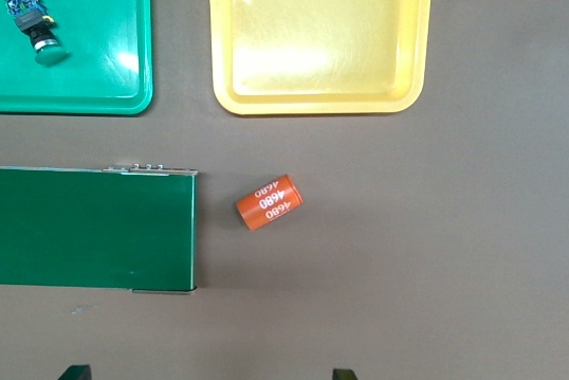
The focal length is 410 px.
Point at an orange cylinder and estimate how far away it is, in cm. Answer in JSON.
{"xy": [278, 196], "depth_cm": 53.6}
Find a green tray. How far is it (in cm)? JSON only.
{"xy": [99, 13], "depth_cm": 51.2}
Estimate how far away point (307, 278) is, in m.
0.605
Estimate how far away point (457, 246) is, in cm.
59.5
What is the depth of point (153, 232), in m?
0.512
